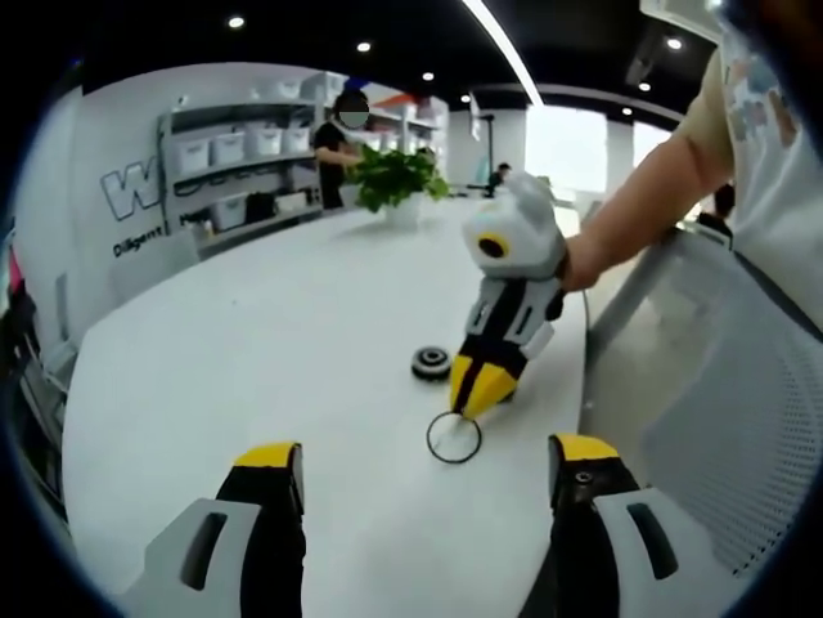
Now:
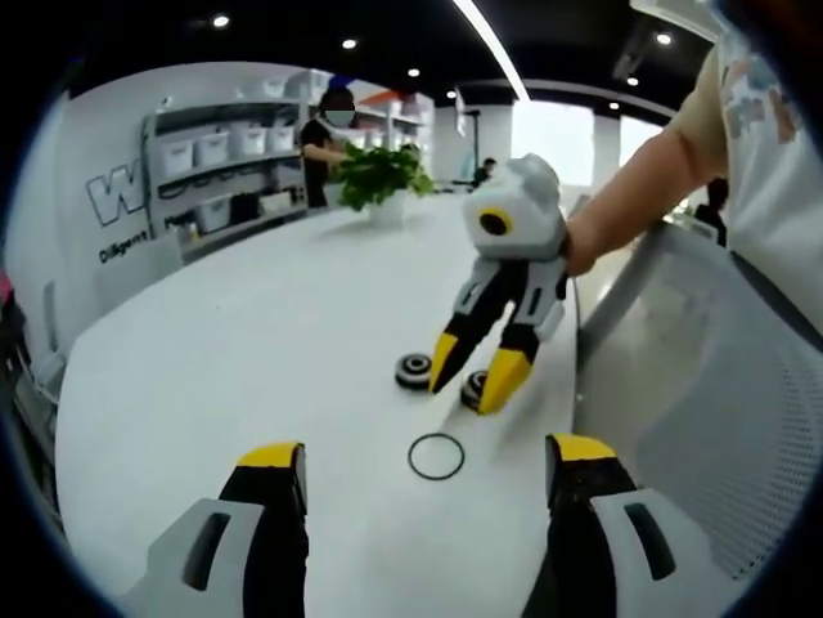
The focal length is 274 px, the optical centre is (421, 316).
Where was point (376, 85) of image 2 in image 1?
[390, 88]
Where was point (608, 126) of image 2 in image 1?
[622, 132]
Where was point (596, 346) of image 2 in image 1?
[602, 349]
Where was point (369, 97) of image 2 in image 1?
[384, 100]
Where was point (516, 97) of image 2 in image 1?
[530, 101]
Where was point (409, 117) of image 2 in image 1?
[424, 121]
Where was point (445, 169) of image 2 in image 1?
[460, 173]
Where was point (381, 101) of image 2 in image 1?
[396, 104]
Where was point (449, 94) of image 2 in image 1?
[463, 98]
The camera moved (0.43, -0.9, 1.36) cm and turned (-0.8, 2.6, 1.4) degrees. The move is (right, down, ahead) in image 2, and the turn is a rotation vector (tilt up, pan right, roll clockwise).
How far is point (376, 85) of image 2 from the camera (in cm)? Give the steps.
Same point in image 1: (390, 88)
Lens distortion: too large to triangulate
Depth ≈ 297.7 cm
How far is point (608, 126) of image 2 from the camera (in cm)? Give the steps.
Same point in image 1: (622, 132)
Lens distortion: too large to triangulate
Depth ≈ 315.9 cm
